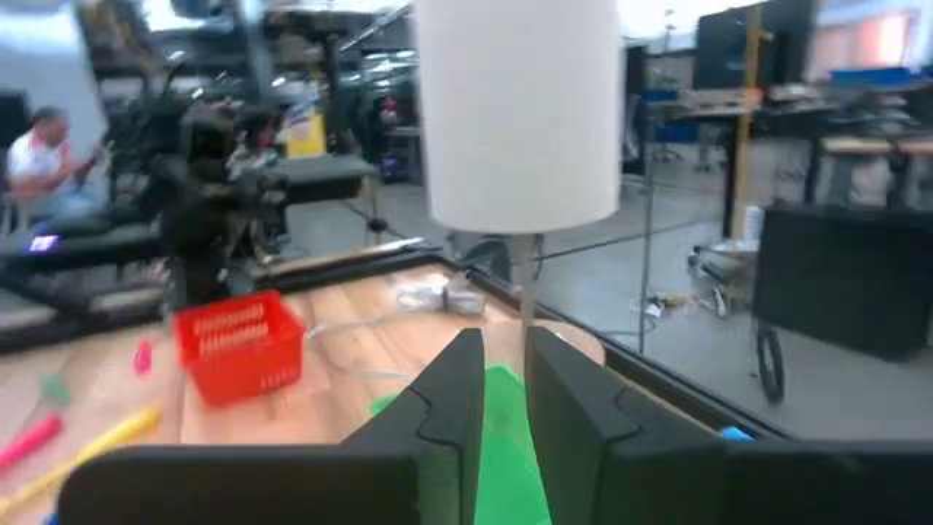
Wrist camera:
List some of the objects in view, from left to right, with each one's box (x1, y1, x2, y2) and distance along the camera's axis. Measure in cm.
yellow marker: [0, 407, 162, 518], 42.6 cm
green plastic object: [39, 375, 71, 407], 51.0 cm
pink marker: [134, 340, 153, 375], 57.0 cm
red plastic basket: [175, 292, 305, 405], 43.8 cm
yellow poster: [283, 99, 327, 158], 141.8 cm
green plastic object: [370, 365, 551, 525], 32.5 cm
white table lamp: [414, 0, 624, 328], 31.6 cm
black monitor: [694, 0, 815, 89], 246.3 cm

